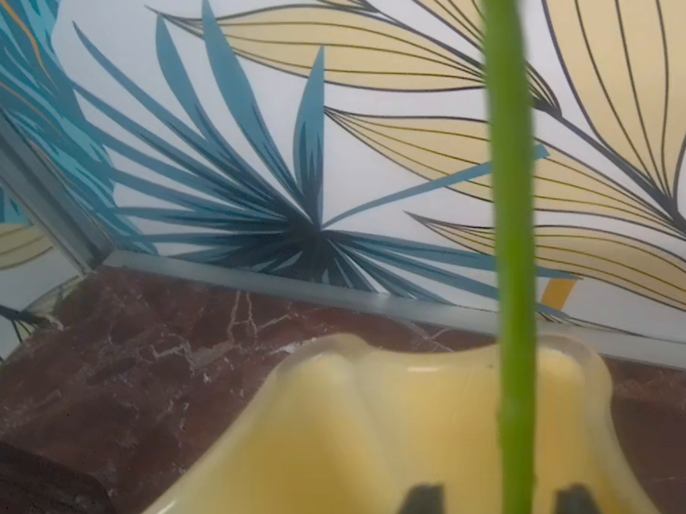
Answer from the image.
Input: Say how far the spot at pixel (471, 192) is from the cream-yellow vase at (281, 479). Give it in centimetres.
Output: 25.6 centimetres
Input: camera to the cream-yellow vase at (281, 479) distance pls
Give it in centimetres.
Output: 16.1 centimetres
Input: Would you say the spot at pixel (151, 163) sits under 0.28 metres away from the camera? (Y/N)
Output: N
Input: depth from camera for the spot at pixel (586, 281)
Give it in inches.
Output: 14.7 inches
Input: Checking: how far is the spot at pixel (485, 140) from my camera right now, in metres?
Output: 0.337 metres
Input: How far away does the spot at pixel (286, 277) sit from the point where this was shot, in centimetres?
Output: 55.8 centimetres
